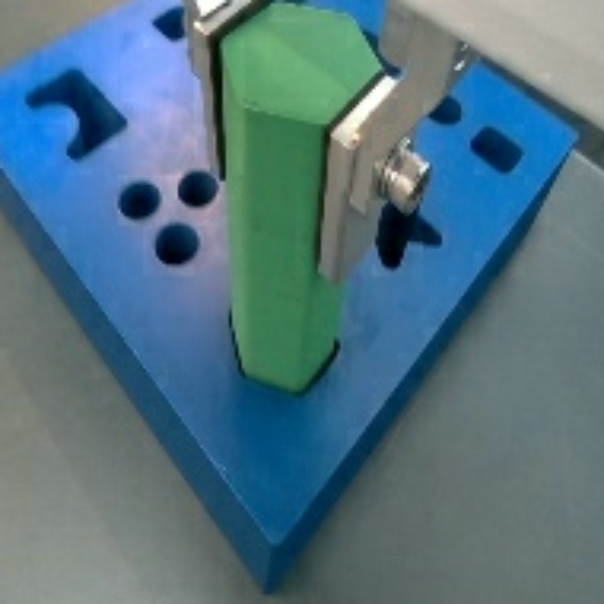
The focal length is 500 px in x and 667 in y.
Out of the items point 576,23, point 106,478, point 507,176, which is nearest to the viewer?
point 576,23

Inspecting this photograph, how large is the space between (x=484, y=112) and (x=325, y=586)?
19.9cm

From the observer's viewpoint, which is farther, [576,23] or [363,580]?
[363,580]

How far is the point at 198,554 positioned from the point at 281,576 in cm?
3.5

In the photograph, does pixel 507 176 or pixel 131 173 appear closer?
pixel 131 173

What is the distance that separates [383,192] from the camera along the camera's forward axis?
0.116 m

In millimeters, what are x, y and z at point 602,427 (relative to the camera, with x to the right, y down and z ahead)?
(145, 46, 252)

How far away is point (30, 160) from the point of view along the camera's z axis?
22.3 centimetres

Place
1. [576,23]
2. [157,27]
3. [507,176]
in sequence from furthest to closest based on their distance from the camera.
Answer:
[157,27]
[507,176]
[576,23]

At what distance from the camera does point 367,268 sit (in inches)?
8.47

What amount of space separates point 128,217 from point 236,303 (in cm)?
9.2

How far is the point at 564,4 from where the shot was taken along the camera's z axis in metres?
0.069

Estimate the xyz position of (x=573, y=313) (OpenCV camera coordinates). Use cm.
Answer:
(14.9, 0.5, 28.3)

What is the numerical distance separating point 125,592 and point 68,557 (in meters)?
0.027

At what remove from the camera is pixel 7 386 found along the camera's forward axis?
224mm

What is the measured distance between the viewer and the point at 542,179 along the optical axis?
9.99 inches

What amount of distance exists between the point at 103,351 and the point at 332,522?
11.9 cm

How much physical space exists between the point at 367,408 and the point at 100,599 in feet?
0.390

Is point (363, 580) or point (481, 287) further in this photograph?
point (481, 287)

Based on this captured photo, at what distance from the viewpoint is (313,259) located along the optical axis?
0.454ft

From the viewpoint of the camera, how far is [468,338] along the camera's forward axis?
26.7cm

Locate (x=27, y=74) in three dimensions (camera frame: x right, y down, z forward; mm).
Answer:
(-146, -91, 250)

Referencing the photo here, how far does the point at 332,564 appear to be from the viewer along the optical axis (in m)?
0.206
